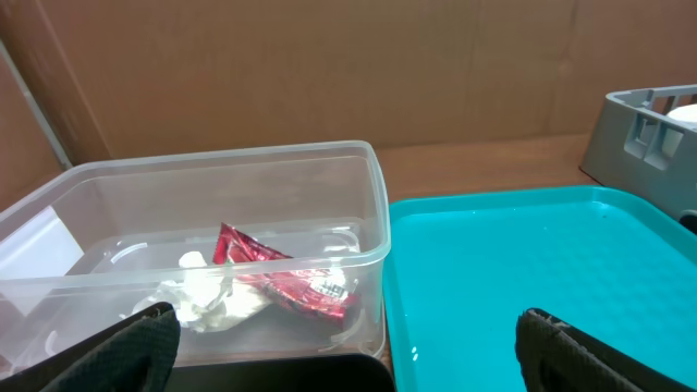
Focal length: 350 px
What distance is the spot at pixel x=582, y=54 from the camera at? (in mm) Maybe 544 mm.
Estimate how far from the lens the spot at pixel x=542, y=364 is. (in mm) Its depth is about 83 mm.
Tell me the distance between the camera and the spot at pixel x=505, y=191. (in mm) Maybe 429 mm.
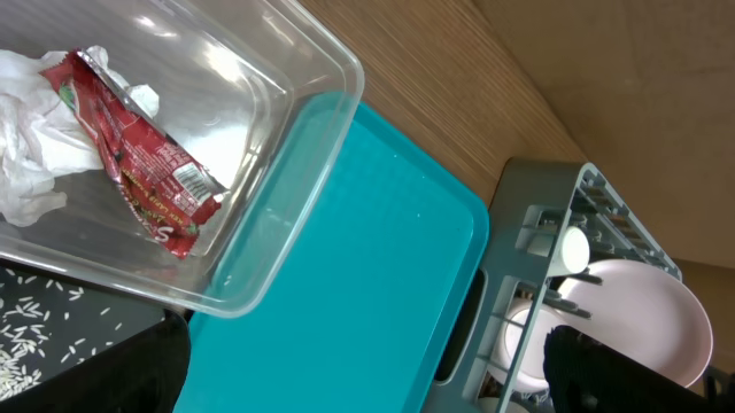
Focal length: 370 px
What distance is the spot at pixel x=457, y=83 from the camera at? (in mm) Maybe 455 mm.
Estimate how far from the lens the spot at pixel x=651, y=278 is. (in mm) Its depth is about 525 mm.
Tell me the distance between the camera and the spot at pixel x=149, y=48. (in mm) Maybe 266 mm.
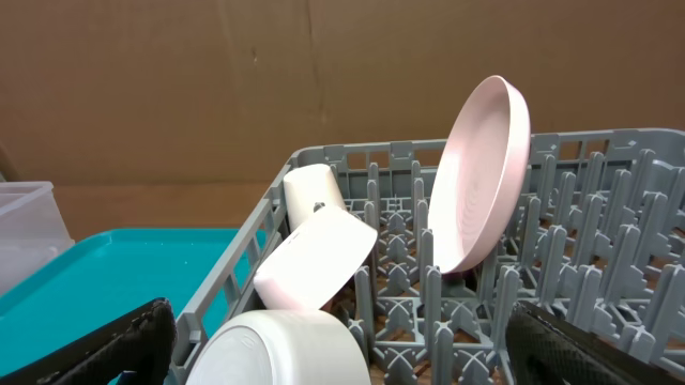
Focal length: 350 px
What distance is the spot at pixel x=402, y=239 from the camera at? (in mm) Maybe 390 mm.
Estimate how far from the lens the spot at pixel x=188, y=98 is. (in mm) Its depth is about 630 mm.
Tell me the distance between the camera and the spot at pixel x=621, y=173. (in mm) Maybe 353 mm.
